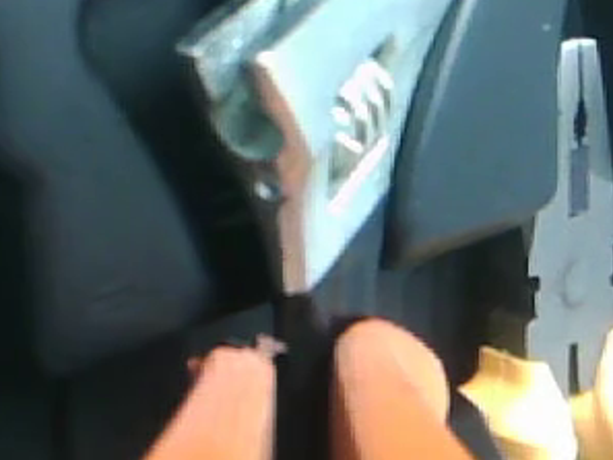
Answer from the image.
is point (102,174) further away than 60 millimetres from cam Yes
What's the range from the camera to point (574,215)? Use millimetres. 159
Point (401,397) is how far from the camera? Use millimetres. 101
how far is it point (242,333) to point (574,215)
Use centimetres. 6.0
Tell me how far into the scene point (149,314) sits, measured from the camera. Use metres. 0.113
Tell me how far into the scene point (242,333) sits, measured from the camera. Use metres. 0.128
